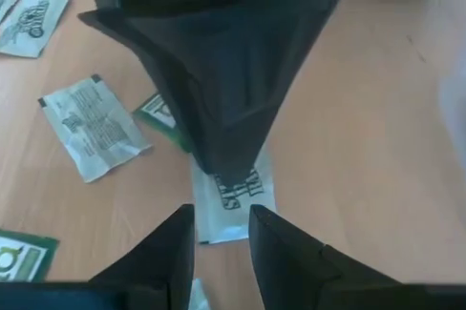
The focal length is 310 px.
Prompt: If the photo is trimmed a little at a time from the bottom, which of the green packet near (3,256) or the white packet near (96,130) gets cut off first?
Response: the green packet

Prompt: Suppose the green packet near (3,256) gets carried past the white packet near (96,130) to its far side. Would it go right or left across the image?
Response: right

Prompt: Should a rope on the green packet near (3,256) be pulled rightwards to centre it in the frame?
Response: yes

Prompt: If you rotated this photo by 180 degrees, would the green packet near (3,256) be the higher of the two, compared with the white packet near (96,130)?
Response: yes

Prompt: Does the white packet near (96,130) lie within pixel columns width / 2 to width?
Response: no

